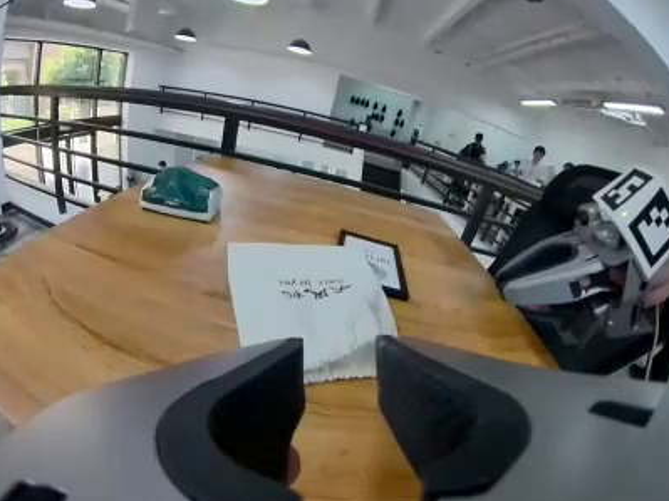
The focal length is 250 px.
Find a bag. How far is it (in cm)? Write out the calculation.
Location: (307, 302)
Opposite edges: (233, 312), (391, 312)
Size in pixels = 391 - 233 = 158 px
Real size ≈ 22.0 cm
Distance = focal length * real size / size in pixels = 250 * 22.0 / 158 = 34.8 cm
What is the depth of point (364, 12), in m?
4.692
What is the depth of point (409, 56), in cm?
553.1
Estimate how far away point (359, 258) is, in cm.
49.3
